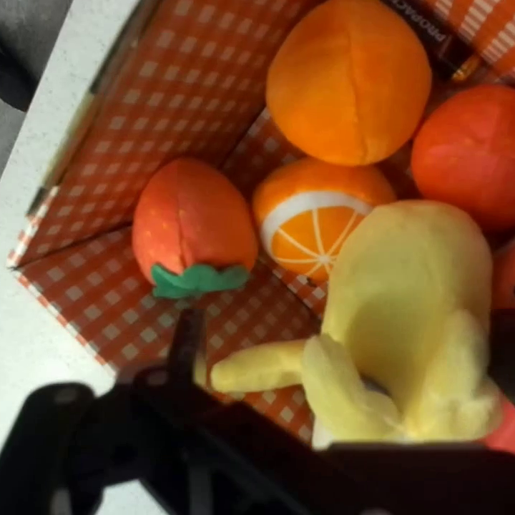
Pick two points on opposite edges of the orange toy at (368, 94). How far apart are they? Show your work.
Actual size ≈ 5.2 cm
Edges: (287, 38), (415, 127)
Apparent size = sqrt((415 - 287)^2 + (127 - 38)^2) = 156 px
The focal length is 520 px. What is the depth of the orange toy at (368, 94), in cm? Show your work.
Distance from the camera = focal length * actual size / apparent size = 520 * 5.2 / 156 = 17.3 cm
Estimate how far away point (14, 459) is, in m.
0.091
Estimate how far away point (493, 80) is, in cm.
18.6
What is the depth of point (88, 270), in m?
0.211
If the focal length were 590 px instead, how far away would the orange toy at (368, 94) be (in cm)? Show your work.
Distance from the camera = focal length * actual size / apparent size = 590 * 5.2 / 156 = 19.7 cm
